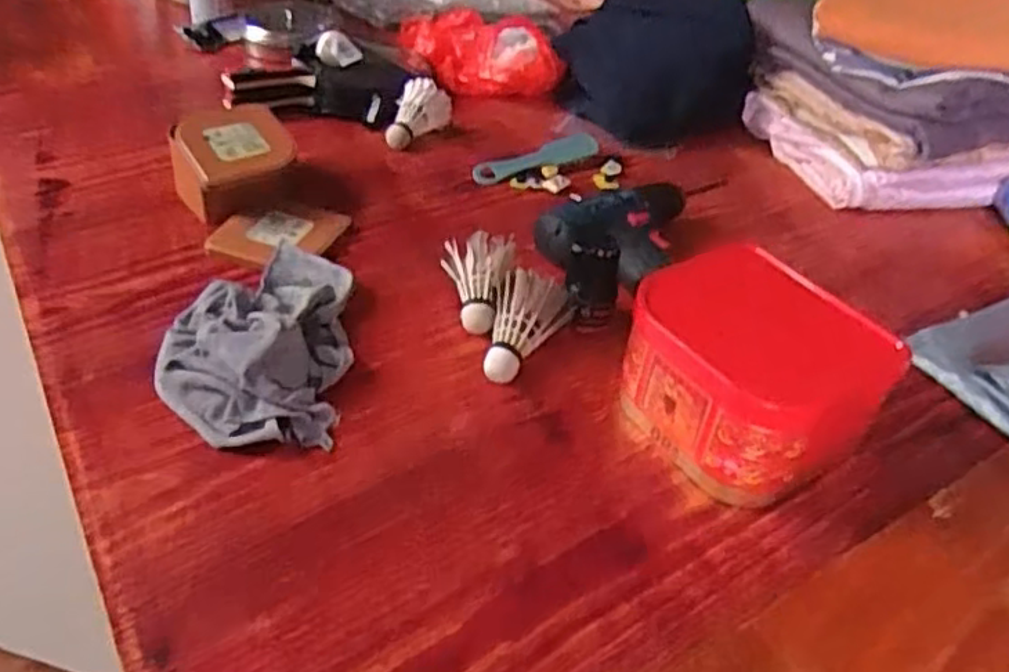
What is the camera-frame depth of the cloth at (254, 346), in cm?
60.7
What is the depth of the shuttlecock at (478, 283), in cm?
65.7
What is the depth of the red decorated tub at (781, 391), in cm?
55.8
